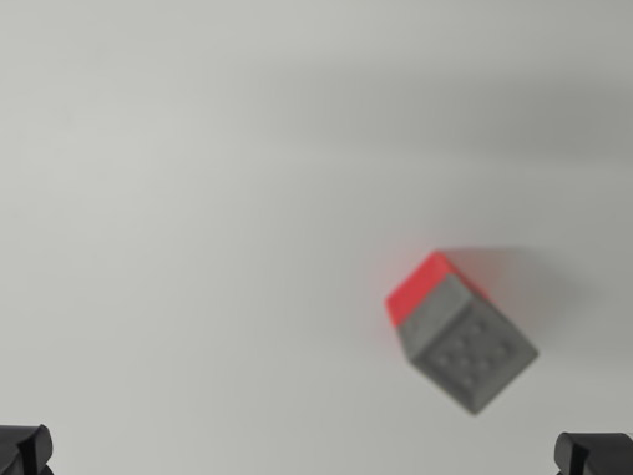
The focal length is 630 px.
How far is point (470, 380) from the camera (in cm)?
37.1
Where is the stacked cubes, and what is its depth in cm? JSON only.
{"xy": [460, 334], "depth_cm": 36.4}
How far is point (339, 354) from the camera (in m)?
0.478
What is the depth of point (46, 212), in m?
0.447
